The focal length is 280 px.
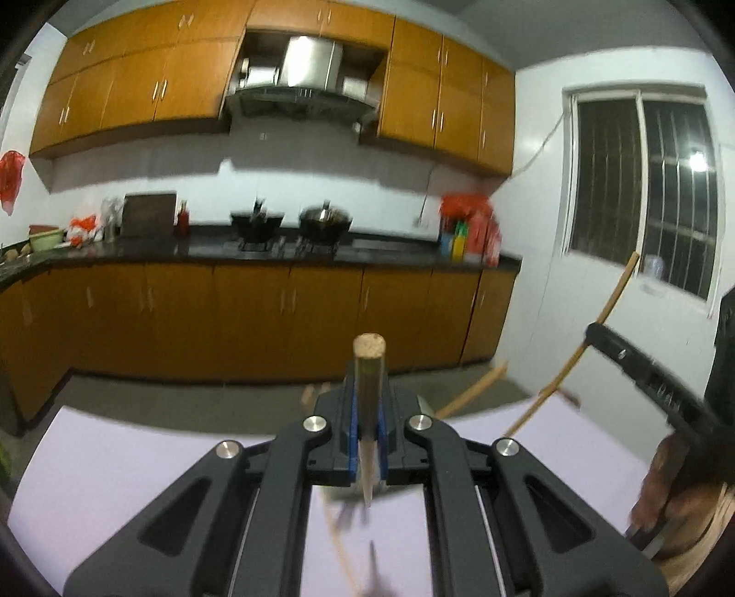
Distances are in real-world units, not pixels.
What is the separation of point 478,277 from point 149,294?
6.323 feet

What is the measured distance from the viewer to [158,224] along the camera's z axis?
4.664 feet

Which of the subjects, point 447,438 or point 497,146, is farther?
point 497,146

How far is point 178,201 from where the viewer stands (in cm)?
147.7

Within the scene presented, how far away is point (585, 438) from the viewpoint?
0.461 metres

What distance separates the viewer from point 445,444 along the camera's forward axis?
6.7 cm

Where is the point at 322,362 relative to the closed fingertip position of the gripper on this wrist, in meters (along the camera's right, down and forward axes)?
(-0.249, 0.319, 1.431)

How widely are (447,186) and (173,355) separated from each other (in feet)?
7.387

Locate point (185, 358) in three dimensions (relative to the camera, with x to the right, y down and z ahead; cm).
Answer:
(-97.7, 31.8, 127.6)

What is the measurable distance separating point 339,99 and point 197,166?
3.301 ft

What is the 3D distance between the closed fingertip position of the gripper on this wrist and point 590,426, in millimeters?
747

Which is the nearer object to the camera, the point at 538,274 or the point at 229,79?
the point at 229,79

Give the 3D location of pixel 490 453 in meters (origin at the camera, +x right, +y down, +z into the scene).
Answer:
(0.034, 0.042, 0.064)

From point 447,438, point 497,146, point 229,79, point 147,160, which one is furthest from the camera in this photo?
point 497,146

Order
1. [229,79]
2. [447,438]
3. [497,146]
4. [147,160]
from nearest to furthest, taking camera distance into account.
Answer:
[447,438]
[229,79]
[147,160]
[497,146]

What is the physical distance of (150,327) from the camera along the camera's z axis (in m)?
1.150

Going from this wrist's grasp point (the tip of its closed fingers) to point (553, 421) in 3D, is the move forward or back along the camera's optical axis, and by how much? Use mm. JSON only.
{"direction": "forward", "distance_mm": 404}

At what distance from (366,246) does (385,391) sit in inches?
75.53

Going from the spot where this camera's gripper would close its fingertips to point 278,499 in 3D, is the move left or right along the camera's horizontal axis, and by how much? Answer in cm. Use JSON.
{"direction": "left", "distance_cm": 1.9}

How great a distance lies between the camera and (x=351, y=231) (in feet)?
6.381

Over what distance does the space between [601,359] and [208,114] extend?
8.469 feet

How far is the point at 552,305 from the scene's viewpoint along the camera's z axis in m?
1.565

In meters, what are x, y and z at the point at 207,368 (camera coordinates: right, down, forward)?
(-0.868, 0.374, 1.337)

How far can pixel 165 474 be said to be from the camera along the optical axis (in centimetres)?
28.7

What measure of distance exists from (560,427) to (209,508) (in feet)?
2.418

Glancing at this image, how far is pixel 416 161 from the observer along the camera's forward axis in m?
1.938

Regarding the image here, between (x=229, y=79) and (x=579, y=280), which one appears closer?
(x=229, y=79)
